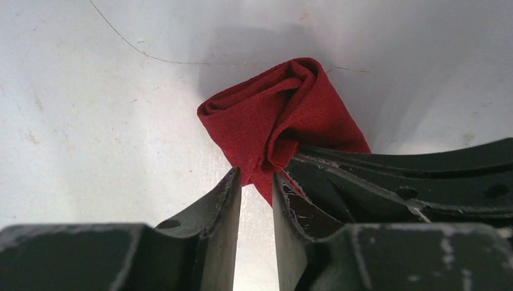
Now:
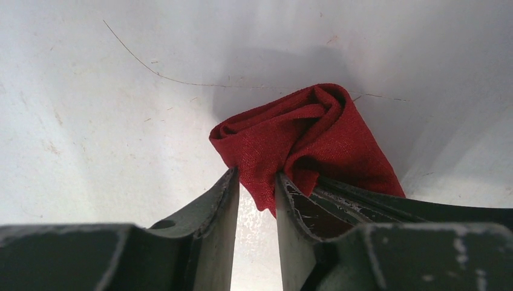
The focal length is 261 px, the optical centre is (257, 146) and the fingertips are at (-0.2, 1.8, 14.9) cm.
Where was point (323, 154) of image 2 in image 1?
[303, 122]
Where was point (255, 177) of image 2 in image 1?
[242, 154]
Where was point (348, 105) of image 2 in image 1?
[320, 75]
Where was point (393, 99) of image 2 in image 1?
[359, 71]
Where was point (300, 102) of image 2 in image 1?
[279, 76]
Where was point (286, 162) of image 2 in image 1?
[271, 135]
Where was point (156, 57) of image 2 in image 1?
[143, 36]
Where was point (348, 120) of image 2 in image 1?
[323, 88]
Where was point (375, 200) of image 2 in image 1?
[351, 157]
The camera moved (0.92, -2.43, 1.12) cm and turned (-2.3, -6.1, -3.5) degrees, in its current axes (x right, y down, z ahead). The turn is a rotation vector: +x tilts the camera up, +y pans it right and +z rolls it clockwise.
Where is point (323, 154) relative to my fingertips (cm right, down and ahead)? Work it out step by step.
Match in image 1: (303, 122)
Lens distortion: small
With the camera's turn undone = (303, 122) rotated by (2.3, 6.1, 3.5) degrees = (334, 114)
Disparity in y = 114 - 154 = -40 px
Pixels from centre = 114 - 146 = -32 px
Depth = (focal length * move down - pixels from centre * move ahead) / disparity = (261 * (-2.43) - (-32) * 1.12) / (-40) = (-634.23 - (-35.84)) / (-40) = -598.39 / (-40) = 15.0 cm
Right of the camera = (x - centre x) * depth / focal length = (323 - 257) * 15.0 / 261 = 3.8 cm
Down from the camera = (y - centre y) * depth / focal length = (154 - 146) * 15.0 / 261 = 0.5 cm
Offset = (right, down, depth) - fingertips = (3.8, 0.5, 15.0) - (-0.2, 1.8, 14.9) = (4.0, -1.3, 0.1) cm
Between the fingers? maybe
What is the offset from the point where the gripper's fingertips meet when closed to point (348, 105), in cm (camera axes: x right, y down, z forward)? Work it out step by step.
Match in image 1: (320, 75)
Lens distortion: small
With the camera's turn undone = (320, 75) rotated by (2.3, 6.1, 3.5) degrees = (356, 66)
Disparity in y = 66 - 105 = -39 px
Pixels from centre = 66 - 146 = -80 px
Depth = (focal length * move down - pixels from centre * move ahead) / disparity = (261 * (-2.43) - (-80) * 1.12) / (-39) = (-634.23 - (-89.6)) / (-39) = -544.63 / (-39) = 14.0 cm
Right of the camera = (x - centre x) * depth / focal length = (348 - 257) * 14.0 / 261 = 4.9 cm
Down from the camera = (y - centre y) * depth / focal length = (105 - 146) * 14.0 / 261 = -2.2 cm
Offset = (right, down, depth) - fingertips = (4.9, -2.2, 14.0) - (-0.2, 1.8, 14.9) = (5.1, -4.0, -0.9) cm
Between the fingers? no
